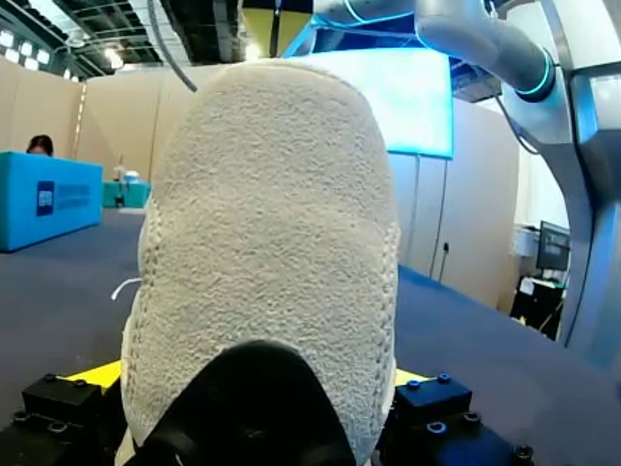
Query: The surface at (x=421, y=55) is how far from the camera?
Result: It's roughly 57.9 in from the lens.
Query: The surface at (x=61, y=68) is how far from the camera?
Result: It's roughly 147.5 in from the lens.
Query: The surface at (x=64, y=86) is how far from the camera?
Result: It's roughly 71.5 in from the lens.
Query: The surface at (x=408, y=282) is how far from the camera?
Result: It's roughly 17.3 in from the lens.
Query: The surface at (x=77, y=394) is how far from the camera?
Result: It's roughly 2.0 in from the lens.
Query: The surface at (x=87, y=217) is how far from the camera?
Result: It's roughly 20.7 in from the lens.
